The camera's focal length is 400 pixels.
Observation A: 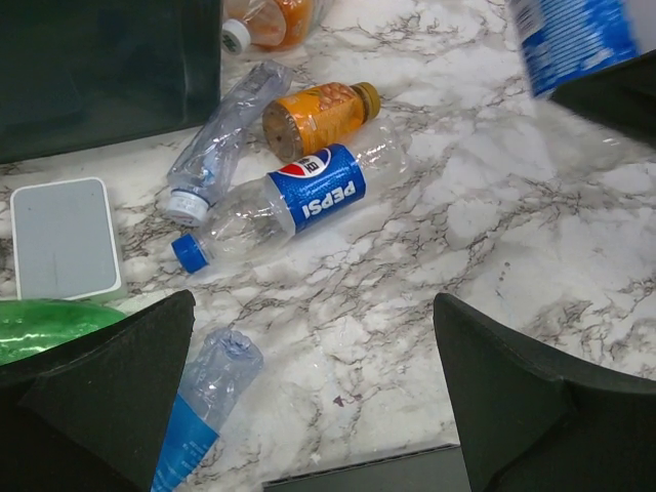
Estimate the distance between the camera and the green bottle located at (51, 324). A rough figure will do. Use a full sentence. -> From the lens, the green bottle located at (51, 324) is about 26cm away.
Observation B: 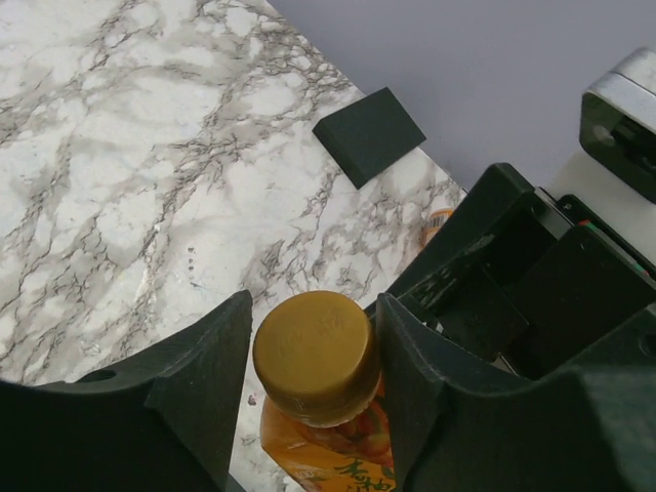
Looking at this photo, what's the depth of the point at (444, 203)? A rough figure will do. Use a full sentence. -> The photo places the point at (444, 203) at a depth of 61cm.
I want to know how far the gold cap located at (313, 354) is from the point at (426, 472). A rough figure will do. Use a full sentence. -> The distance separating the gold cap located at (313, 354) and the point at (426, 472) is roughly 6cm.
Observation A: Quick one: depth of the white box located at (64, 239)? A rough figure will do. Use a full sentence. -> Seen from the camera, the white box located at (64, 239) lies at a depth of 31cm.
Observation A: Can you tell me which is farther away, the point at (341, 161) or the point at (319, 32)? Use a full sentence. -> Of the point at (341, 161) and the point at (319, 32), the camera is farther from the point at (319, 32).
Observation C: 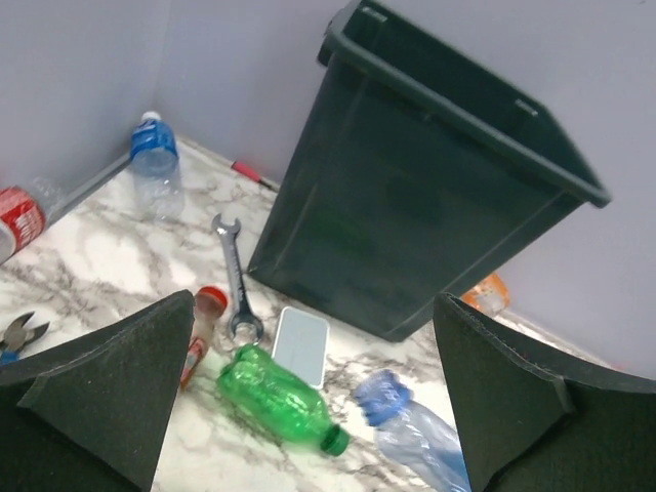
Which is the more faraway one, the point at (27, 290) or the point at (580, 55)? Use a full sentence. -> Between the point at (27, 290) and the point at (580, 55), the one lying at greater depth is the point at (580, 55).
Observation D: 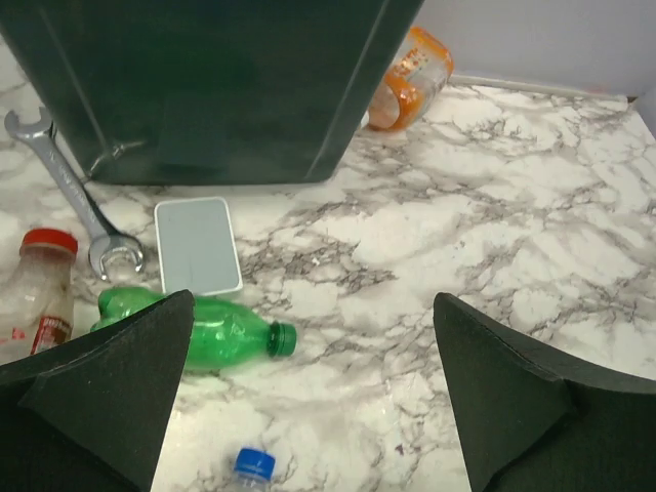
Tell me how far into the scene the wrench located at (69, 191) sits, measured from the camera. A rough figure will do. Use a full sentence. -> Relative to the camera, the wrench located at (69, 191) sits at a depth of 39cm.
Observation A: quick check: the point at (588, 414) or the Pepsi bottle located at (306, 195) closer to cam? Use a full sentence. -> Weighing the point at (588, 414) against the Pepsi bottle located at (306, 195) for camera distance, the nearer is the point at (588, 414).
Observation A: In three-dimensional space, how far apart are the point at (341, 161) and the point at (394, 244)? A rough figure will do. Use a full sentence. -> The distance from the point at (341, 161) to the point at (394, 244) is 10cm.
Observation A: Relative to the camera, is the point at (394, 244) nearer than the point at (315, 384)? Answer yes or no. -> No.
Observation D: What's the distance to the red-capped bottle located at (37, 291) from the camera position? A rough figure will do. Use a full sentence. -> From where the picture was taken, the red-capped bottle located at (37, 291) is about 31cm away.
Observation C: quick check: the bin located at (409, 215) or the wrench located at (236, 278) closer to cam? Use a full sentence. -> Of the bin located at (409, 215) and the wrench located at (236, 278), the shallower in depth is the bin.
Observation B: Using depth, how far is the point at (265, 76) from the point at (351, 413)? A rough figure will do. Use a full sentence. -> Between the point at (265, 76) and the point at (351, 413), the distance is 50cm.
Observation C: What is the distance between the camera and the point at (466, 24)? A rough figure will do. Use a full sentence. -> Seen from the camera, the point at (466, 24) lies at a depth of 54cm.
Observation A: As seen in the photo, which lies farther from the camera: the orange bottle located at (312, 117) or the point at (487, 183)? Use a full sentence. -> Looking at the orange bottle located at (312, 117) and the point at (487, 183), the one further back is the point at (487, 183).
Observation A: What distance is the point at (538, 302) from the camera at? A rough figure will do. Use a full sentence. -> The depth of the point at (538, 302) is 41cm.
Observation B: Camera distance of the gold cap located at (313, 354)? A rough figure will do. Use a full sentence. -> The distance from the camera to the gold cap located at (313, 354) comes out to 12cm.
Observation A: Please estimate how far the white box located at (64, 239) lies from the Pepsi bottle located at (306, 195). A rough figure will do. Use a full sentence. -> The Pepsi bottle located at (306, 195) lies at a distance from the white box located at (64, 239) of about 19cm.
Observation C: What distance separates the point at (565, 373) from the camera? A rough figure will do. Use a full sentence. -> From where the picture was taken, the point at (565, 373) is about 8cm away.
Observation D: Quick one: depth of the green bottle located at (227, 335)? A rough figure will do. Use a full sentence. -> The depth of the green bottle located at (227, 335) is 32cm.
